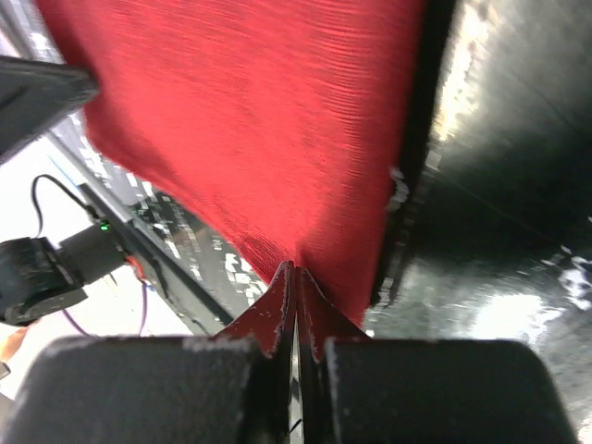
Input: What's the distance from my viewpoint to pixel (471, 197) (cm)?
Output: 9.1 cm.
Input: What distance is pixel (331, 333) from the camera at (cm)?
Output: 8.0 cm.
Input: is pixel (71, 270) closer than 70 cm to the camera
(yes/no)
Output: Yes.
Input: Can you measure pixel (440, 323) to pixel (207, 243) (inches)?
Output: 6.9 in.
